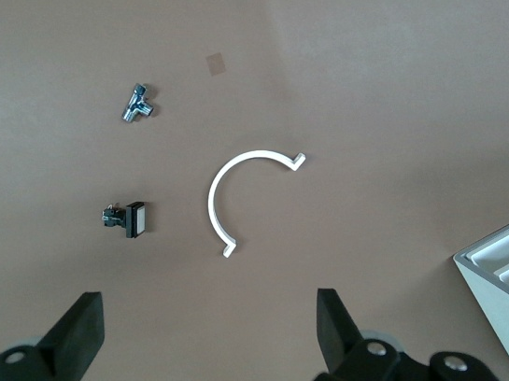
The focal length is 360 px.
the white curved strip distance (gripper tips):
40cm
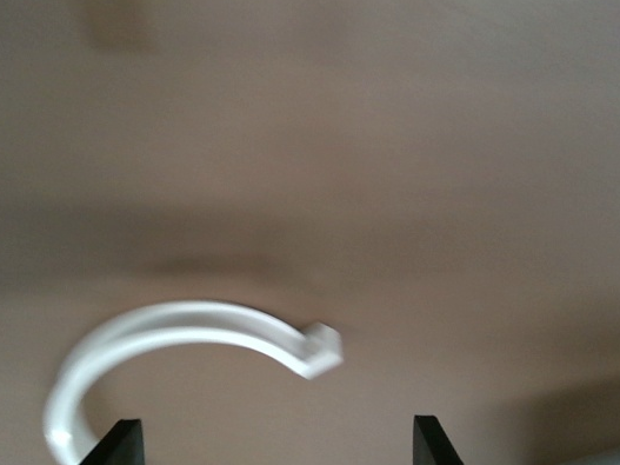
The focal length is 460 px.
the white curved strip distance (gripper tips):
10cm
